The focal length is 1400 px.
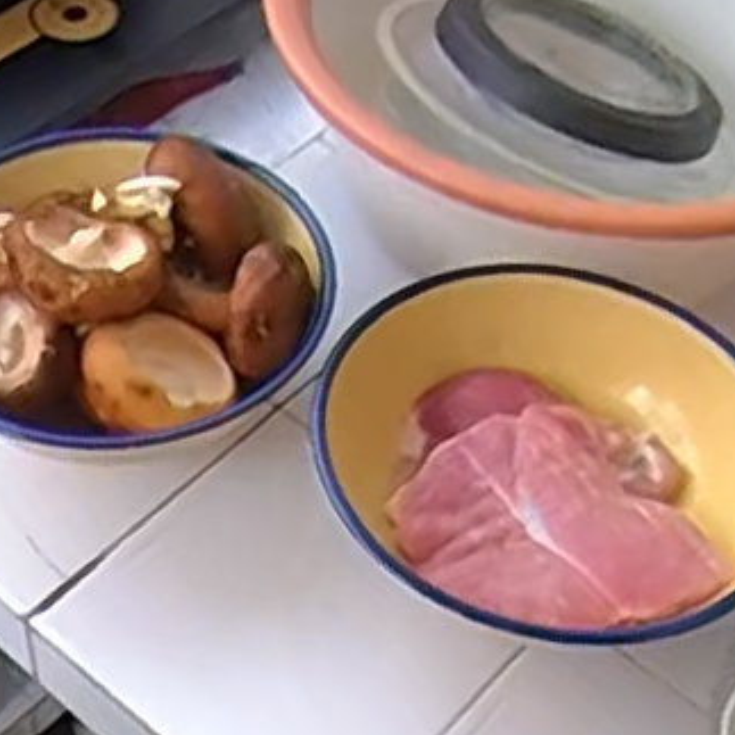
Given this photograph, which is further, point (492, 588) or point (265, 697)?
point (265, 697)

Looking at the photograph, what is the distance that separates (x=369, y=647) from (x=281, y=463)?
0.089 m

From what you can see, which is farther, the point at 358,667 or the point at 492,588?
the point at 358,667

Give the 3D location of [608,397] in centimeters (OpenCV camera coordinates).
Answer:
(9.8, 1.3, 59.2)

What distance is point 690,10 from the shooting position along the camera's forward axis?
0.726 m

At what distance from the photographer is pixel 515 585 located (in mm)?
513

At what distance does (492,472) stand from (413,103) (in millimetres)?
184

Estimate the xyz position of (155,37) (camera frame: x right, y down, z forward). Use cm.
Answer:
(-10.8, -16.6, 72.1)

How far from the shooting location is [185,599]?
0.572 meters

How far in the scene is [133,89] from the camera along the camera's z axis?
71.7 cm

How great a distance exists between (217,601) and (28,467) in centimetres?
12.8

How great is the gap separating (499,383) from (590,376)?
38 millimetres

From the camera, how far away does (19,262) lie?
52.0cm

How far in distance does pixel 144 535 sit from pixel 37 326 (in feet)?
0.321

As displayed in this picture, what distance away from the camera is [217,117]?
2.413 feet

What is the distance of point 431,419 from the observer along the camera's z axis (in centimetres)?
57.9

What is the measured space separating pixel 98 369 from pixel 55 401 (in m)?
0.031

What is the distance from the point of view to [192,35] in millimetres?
737

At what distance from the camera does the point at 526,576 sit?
51.5 centimetres

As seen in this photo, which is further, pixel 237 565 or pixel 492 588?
pixel 237 565

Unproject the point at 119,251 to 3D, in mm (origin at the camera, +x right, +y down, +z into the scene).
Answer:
(-97, -45, 546)
